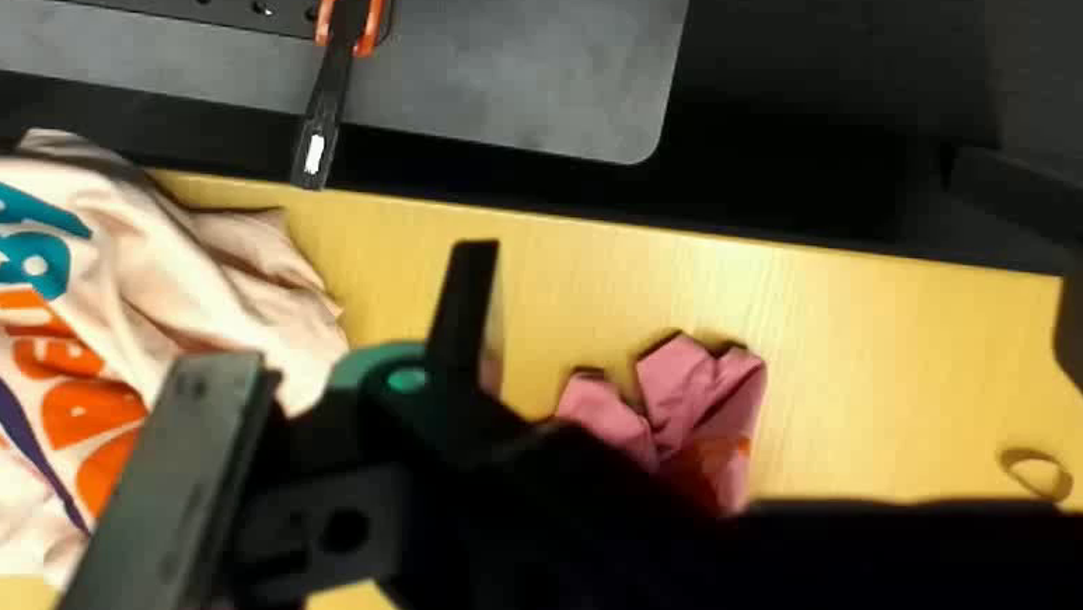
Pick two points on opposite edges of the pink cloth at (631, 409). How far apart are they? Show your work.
Real size ≈ 11.2 cm
Opposite edges: (560, 397), (754, 431)
Apparent size = √((754 - 560)² + (431 - 397)²) = 197 px
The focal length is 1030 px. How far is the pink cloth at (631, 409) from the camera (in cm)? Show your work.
Distance from the camera = focal length · real size / apparent size = 1030 · 11.2 / 197 = 58.6 cm
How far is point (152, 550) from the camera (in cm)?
8.6
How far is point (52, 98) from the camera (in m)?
0.963
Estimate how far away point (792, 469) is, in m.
0.635
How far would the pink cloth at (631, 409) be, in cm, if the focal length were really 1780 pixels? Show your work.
Distance from the camera = focal length · real size / apparent size = 1780 · 11.2 / 197 = 101.2 cm
